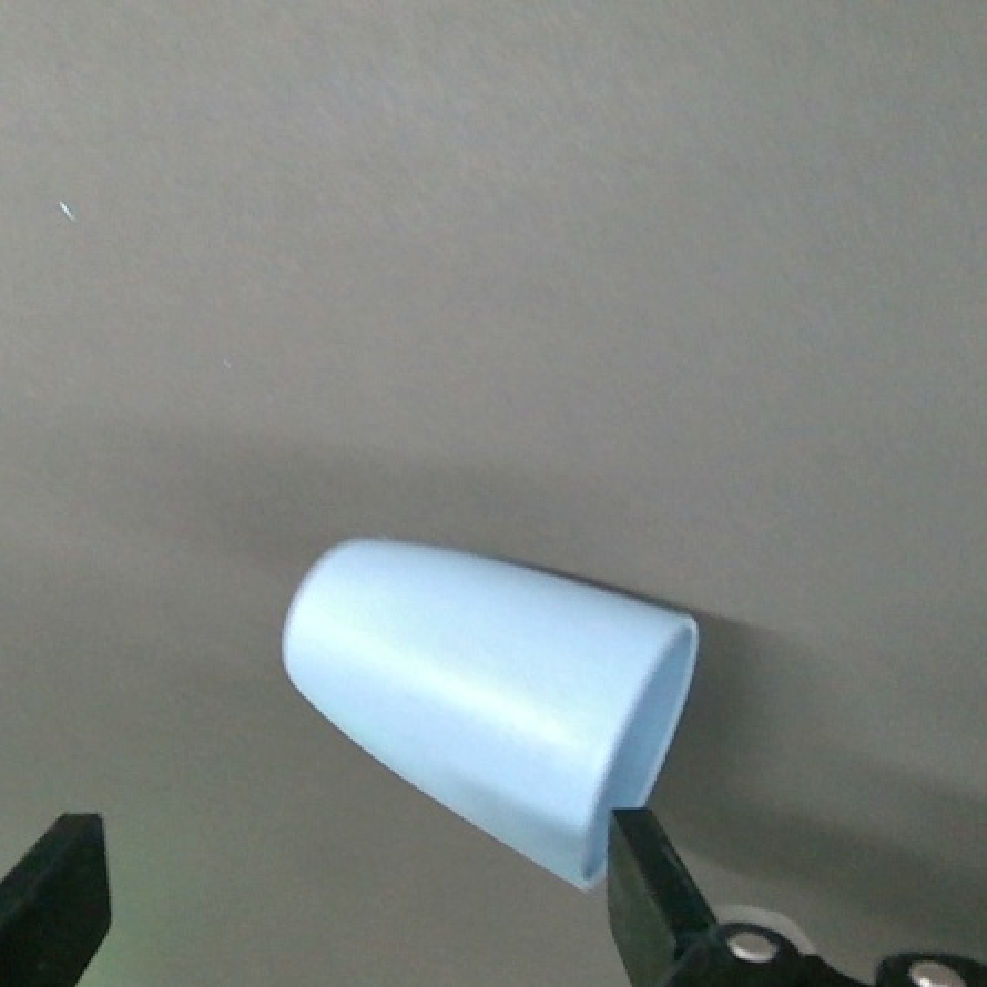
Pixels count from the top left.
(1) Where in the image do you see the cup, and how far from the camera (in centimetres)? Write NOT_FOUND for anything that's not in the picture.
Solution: (477, 697), 21.4 centimeters
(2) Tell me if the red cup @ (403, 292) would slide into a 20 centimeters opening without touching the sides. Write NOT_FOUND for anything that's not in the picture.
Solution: NOT_FOUND
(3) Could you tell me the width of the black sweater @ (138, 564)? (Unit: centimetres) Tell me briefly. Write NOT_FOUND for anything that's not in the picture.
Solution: NOT_FOUND
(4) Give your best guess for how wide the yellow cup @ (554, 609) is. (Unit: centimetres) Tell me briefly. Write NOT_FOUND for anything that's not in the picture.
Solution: NOT_FOUND
